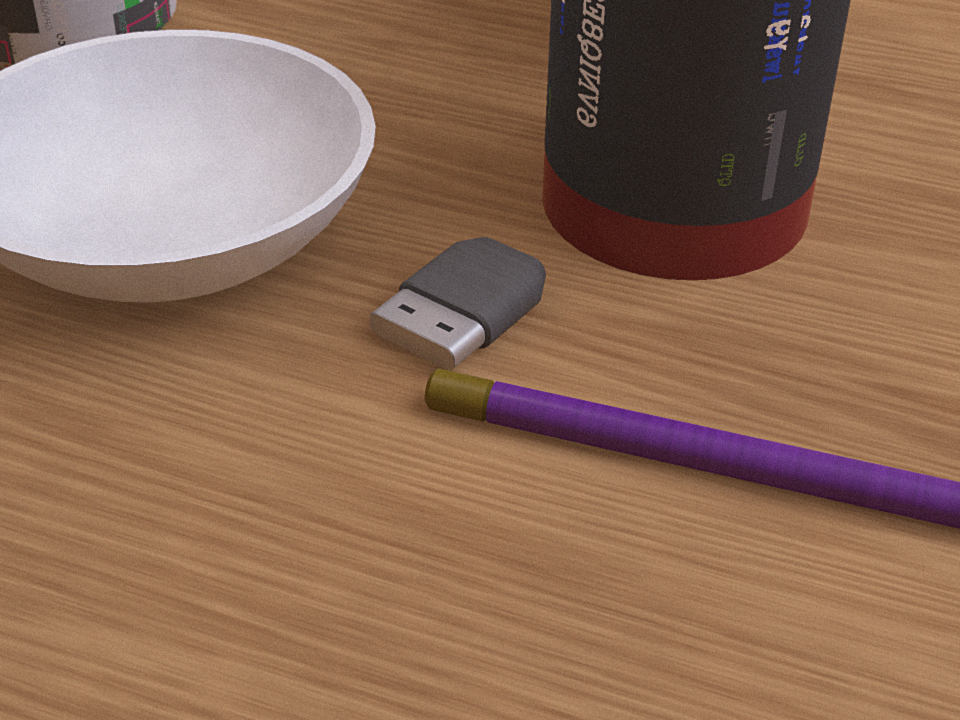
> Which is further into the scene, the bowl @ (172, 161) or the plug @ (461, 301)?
The bowl
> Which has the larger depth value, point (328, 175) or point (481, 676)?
Point (328, 175)
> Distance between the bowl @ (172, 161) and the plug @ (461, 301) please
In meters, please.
0.094 m
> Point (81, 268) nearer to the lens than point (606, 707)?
No
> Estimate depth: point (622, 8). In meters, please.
0.293 m
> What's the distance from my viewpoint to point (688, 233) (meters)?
0.321 m
